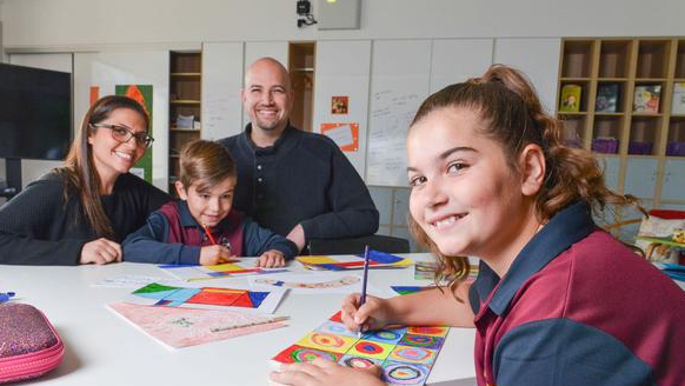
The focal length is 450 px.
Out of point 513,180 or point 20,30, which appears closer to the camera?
point 513,180

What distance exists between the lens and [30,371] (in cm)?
64

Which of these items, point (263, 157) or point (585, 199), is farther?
point (263, 157)

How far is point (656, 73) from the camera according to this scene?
13.4ft

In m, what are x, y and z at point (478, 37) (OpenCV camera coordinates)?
(1.23, -1.40, 4.06)

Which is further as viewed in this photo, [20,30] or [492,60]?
[20,30]

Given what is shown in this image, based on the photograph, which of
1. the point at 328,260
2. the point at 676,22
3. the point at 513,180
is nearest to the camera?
the point at 513,180

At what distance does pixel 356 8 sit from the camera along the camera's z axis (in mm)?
4218

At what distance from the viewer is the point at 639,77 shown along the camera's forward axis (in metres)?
4.14

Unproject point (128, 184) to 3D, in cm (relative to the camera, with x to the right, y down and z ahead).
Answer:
(-84, -3, 179)

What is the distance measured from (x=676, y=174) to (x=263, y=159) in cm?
369

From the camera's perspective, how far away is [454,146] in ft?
2.26

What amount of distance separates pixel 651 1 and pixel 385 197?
281 centimetres

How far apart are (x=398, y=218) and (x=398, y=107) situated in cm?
105

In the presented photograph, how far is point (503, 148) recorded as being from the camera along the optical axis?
0.70 metres

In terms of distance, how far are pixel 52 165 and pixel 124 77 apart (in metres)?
1.37

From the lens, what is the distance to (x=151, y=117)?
15.4 feet

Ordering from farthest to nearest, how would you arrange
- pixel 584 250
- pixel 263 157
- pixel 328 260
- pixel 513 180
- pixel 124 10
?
1. pixel 124 10
2. pixel 263 157
3. pixel 328 260
4. pixel 513 180
5. pixel 584 250

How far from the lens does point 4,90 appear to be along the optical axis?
3931mm

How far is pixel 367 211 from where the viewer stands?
216 cm

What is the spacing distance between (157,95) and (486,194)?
15.3 feet

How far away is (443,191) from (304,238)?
126 centimetres

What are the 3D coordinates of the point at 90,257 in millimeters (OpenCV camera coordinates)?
(-751, 191, 1352)
